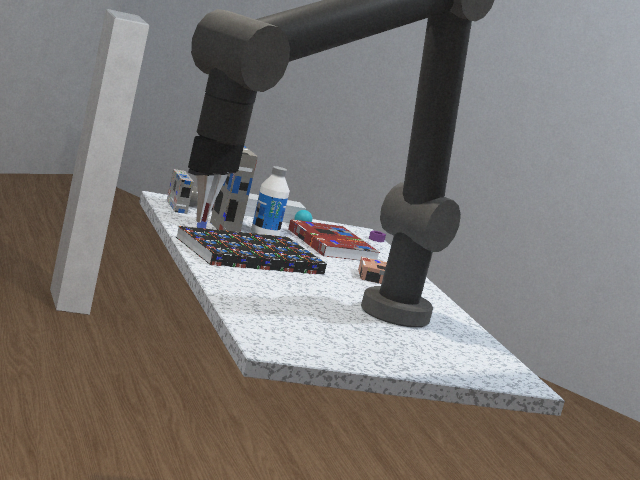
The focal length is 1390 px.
| camera depth of the bottle at pixel (x=271, y=203) | 290cm |
| the book at pixel (x=332, y=240) z-depth | 291cm |
| the book at pixel (x=332, y=240) to the box at pixel (x=180, y=191) straight line | 33cm |
| estimated depth of the point at (x=410, y=4) | 223cm |
| the point at (x=189, y=234) distance from viewpoint | 267cm |
| sensor-to-box at pixel (x=180, y=191) distance | 292cm |
| range the bottle at pixel (x=271, y=203) to the point at (x=234, y=110) | 88cm |
